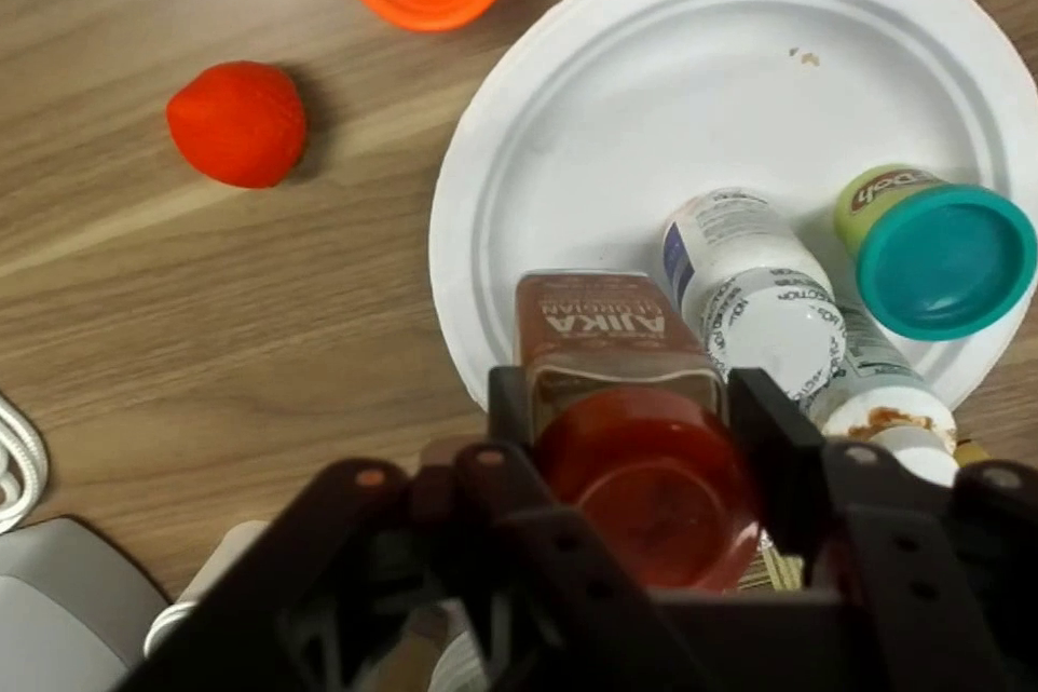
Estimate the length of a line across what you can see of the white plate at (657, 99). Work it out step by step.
Actual size: about 19.9 cm
Edges: (432, 208), (1023, 64)
Apparent size = sqrt((1023 - 432)^2 + (208 - 64)^2) = 608 px
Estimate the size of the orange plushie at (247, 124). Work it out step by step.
Actual size: about 4.4 cm
Edges: (168, 124), (305, 124)
Apparent size = 305 - 168 = 137 px
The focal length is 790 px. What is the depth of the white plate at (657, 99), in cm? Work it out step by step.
Distance from the camera = focal length * actual size / apparent size = 790 * 19.9 / 608 = 25.9 cm
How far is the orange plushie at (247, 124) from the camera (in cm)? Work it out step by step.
Distance from the camera = focal length * actual size / apparent size = 790 * 4.4 / 137 = 25.4 cm
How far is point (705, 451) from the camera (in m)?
0.142
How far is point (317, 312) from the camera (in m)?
0.335
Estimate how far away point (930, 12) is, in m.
0.249
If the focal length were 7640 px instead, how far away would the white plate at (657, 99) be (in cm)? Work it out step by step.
Distance from the camera = focal length * actual size / apparent size = 7640 * 19.9 / 608 = 250.1 cm
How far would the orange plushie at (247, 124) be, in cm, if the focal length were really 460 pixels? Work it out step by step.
Distance from the camera = focal length * actual size / apparent size = 460 * 4.4 / 137 = 14.8 cm
